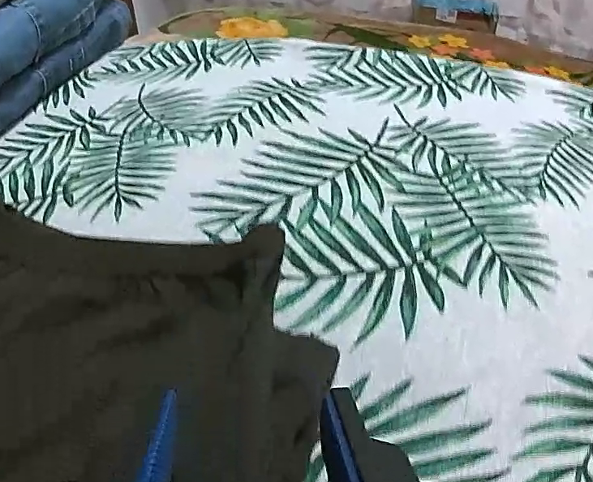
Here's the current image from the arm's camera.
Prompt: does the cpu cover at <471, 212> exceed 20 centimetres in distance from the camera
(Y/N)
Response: Not in view

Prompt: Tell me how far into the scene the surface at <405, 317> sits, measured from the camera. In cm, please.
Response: 19.4 centimetres

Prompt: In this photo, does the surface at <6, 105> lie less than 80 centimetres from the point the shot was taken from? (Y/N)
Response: Y

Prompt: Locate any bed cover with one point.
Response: <456, 208>

